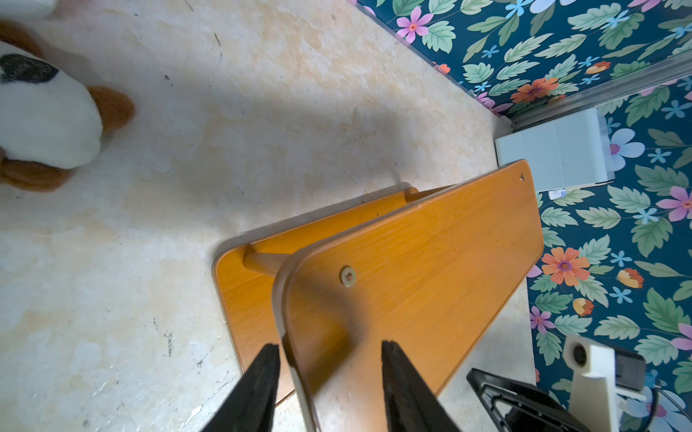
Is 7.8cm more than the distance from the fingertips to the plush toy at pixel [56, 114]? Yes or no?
no
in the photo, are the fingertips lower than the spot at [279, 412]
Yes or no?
no
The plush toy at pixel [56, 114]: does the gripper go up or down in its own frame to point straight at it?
up
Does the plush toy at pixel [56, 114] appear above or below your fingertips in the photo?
above
